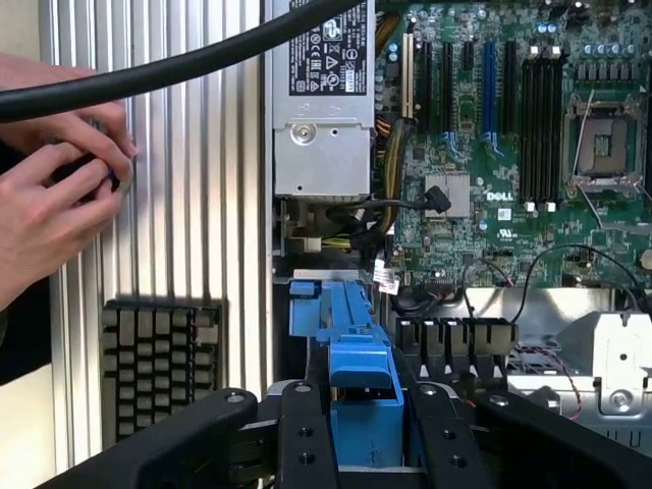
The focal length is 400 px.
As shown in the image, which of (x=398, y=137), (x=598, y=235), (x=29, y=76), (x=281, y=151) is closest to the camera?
(x=281, y=151)

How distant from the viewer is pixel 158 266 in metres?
0.444

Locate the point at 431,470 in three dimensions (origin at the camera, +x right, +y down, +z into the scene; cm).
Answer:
(2.0, 4.2, 7.5)

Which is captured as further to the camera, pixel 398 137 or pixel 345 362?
pixel 398 137

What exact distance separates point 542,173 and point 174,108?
0.391m

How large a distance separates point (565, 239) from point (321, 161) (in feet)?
0.957

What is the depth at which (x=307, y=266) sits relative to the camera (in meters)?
0.301

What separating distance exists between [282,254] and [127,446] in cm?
21.0

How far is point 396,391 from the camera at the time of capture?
0.371 feet

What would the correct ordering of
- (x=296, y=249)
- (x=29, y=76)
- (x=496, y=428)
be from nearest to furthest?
(x=496, y=428), (x=296, y=249), (x=29, y=76)

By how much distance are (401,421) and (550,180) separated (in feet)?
1.238

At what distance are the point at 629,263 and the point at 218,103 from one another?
0.461m

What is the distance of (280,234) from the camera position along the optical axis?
0.292 meters

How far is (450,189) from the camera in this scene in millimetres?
399

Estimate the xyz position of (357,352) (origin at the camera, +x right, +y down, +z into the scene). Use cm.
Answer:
(0.9, 3.1, 12.0)

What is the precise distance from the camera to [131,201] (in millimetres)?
444

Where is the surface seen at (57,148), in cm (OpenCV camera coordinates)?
(-24.2, -9.1, 35.9)

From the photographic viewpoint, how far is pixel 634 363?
33.0 cm

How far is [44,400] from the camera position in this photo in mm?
490

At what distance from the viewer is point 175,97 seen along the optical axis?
17.04 inches

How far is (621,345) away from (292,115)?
0.322m

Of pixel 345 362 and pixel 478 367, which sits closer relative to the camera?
pixel 345 362
